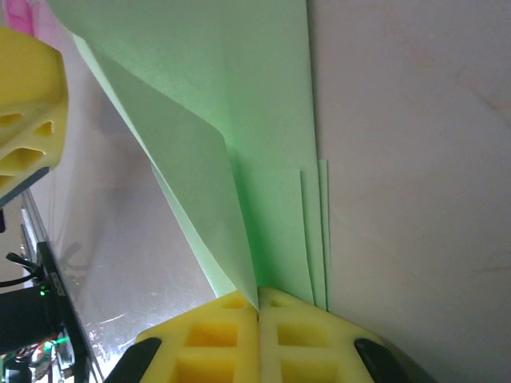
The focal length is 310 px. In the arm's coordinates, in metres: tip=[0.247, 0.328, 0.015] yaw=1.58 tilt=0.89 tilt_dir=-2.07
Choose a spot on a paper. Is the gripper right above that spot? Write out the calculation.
Paper: pixel (226, 60)
Spot straight below the gripper: (271, 298)
Error right in the image ≈ -0.012 m
Error up in the image ≈ 0.073 m
Image right, in the arm's axes = (cos(yaw), sin(yaw)) = (cos(1.58), sin(1.58)) = (-0.009, 1.000)
Image up, in the arm's axes = (-sin(yaw), cos(yaw)) = (-1.000, -0.009)
Move = error right × image right + error up × image up = -0.012 × (-0.009, 1.000) + 0.073 × (-1.000, -0.009) = (-0.073, -0.013) m
New position = tip + move = (0.247, 0.328) + (-0.073, -0.013) = (0.174, 0.315) m
Distance to move = √((-0.073)² + (-0.013)²) = 0.074 m
Lined up (within 0.02 m)? 0.074 ≥ 0.02, so no
